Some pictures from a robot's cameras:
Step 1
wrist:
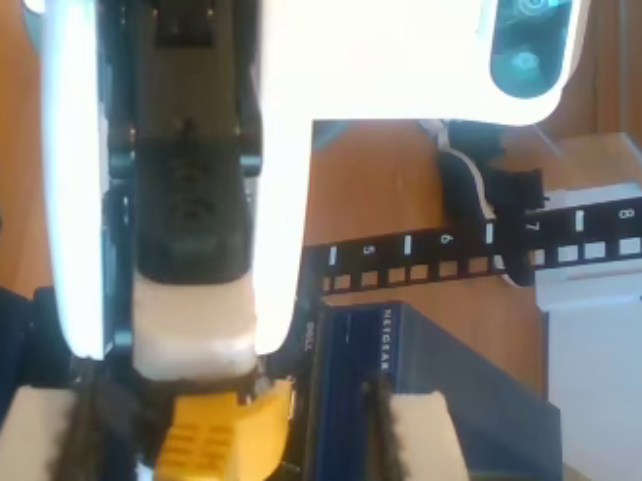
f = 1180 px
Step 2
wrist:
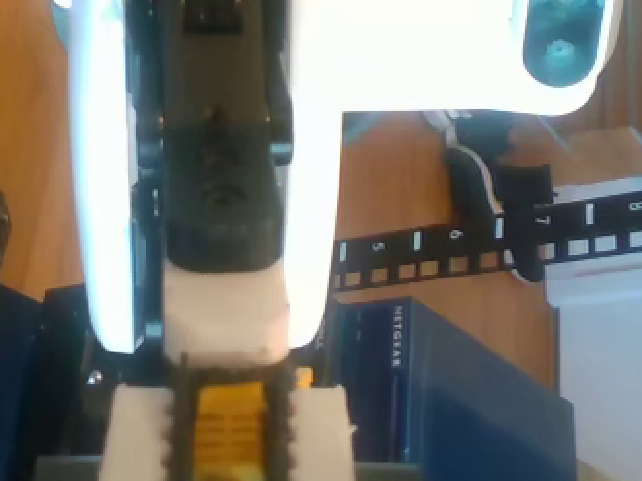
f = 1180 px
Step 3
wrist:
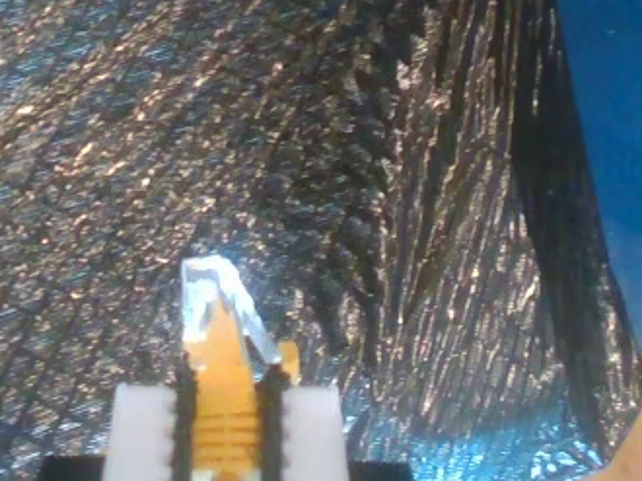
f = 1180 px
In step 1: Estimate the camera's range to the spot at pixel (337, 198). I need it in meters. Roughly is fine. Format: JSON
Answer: {"result_m": 2.55}
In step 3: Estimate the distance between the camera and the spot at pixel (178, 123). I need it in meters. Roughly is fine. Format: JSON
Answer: {"result_m": 0.31}
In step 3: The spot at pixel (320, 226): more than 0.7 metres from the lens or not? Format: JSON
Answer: {"result": false}
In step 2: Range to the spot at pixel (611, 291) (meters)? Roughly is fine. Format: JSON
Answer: {"result_m": 3.03}
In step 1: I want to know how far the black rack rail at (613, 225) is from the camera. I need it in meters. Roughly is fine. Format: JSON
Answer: {"result_m": 0.56}
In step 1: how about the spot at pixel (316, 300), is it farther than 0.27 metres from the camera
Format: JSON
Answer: {"result": true}
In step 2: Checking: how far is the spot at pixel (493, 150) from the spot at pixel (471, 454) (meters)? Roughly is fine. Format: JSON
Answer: {"result_m": 2.42}
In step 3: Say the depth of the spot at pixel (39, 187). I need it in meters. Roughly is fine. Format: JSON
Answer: {"result_m": 0.30}
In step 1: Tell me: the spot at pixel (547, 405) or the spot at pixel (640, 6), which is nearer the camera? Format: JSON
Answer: {"result": "spot at pixel (547, 405)"}
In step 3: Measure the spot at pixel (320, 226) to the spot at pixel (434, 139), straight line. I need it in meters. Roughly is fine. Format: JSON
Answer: {"result_m": 0.04}
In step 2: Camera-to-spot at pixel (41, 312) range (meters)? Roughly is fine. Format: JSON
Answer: {"result_m": 0.74}
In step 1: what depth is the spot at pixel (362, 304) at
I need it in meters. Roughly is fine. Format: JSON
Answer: {"result_m": 0.62}
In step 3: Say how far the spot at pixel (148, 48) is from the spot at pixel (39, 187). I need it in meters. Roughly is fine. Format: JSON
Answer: {"result_m": 0.05}
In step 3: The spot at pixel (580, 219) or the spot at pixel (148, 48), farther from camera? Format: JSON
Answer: {"result": "spot at pixel (580, 219)"}
